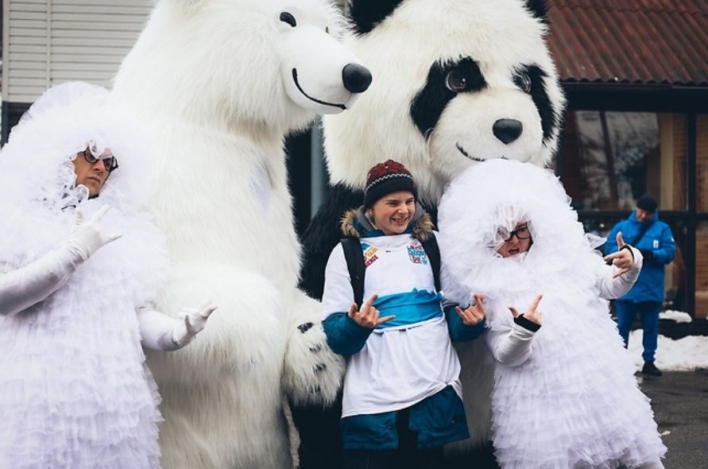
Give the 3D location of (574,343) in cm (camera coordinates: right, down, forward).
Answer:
(72, 36, 297)

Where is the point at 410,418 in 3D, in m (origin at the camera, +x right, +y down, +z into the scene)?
(0.19, 0.60, 2.95)

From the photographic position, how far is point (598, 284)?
3.17 m

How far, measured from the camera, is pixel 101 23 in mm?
9598

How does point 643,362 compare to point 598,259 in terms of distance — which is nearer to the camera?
point 598,259

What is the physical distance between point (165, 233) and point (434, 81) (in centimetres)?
119

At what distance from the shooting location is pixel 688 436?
582cm

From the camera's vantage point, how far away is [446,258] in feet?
10.0

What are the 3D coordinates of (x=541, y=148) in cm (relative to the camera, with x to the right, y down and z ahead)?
(73, -34, 351)

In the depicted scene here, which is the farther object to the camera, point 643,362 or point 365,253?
point 643,362

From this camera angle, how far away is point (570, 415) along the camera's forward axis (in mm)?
2883

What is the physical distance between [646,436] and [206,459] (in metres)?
1.44

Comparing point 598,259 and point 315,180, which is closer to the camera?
point 598,259

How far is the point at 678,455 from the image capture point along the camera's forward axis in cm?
535

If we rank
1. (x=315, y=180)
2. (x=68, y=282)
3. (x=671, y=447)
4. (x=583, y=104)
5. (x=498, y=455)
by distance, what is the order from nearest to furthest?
(x=68, y=282) < (x=498, y=455) < (x=671, y=447) < (x=315, y=180) < (x=583, y=104)

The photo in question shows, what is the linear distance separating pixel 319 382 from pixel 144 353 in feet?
1.89

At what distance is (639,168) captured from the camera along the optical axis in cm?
966

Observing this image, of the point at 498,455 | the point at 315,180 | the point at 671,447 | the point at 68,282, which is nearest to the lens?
the point at 68,282

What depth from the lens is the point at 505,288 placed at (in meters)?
2.98

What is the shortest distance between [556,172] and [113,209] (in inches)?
281

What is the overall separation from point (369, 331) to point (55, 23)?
25.6ft

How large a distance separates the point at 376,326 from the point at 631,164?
7.37 metres

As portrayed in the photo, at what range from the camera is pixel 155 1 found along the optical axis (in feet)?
10.6
